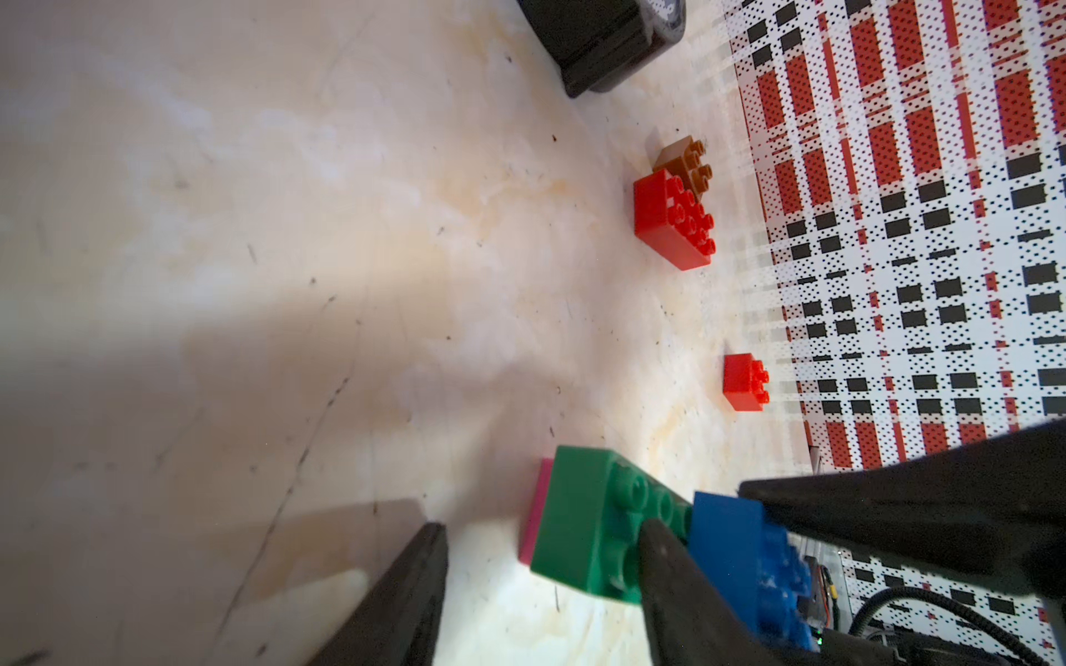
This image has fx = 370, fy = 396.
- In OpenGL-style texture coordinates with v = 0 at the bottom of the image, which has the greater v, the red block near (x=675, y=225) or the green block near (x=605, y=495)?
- The red block.
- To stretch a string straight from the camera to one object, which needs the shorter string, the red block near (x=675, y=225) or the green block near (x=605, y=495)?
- The green block.
